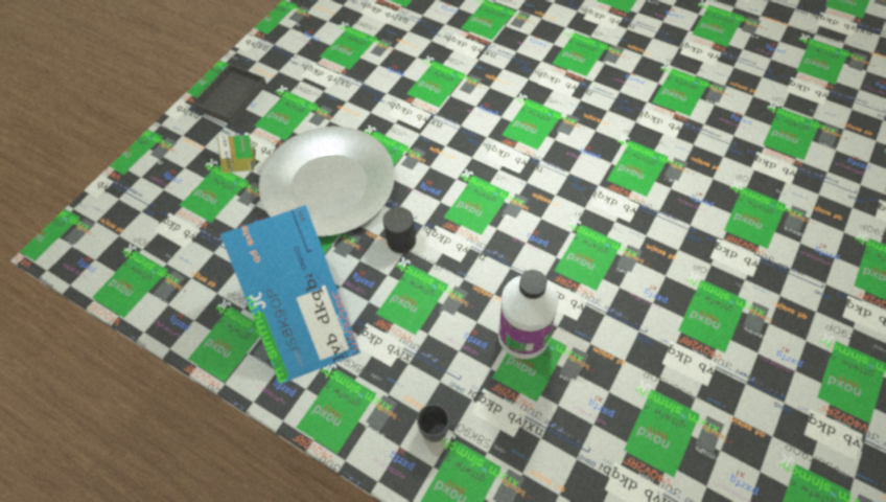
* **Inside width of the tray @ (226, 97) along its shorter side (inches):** 3
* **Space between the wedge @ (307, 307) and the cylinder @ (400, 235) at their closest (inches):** 3
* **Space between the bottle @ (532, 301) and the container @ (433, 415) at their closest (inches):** 4
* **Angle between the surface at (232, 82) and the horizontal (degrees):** 1
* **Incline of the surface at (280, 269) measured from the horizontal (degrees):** 40
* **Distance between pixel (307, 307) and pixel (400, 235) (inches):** 6
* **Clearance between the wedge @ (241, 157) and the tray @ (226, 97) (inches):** 2
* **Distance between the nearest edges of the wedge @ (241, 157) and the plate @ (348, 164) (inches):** 1
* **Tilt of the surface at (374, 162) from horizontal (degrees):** 20
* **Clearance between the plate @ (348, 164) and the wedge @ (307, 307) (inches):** 1
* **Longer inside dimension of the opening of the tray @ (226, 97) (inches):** 4
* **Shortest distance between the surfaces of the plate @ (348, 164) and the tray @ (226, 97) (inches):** 4
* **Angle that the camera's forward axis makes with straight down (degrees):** 30
